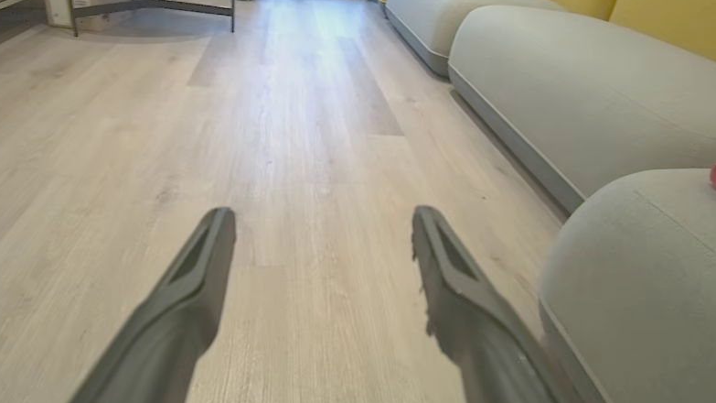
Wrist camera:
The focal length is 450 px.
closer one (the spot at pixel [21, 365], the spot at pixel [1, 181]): The spot at pixel [21, 365]
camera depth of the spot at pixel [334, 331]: 75.4 cm
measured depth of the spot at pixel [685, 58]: 116.1 cm
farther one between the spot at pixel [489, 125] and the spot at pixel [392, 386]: The spot at pixel [489, 125]
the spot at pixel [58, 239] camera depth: 82.8 cm
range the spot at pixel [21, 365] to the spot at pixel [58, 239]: 28.2 cm
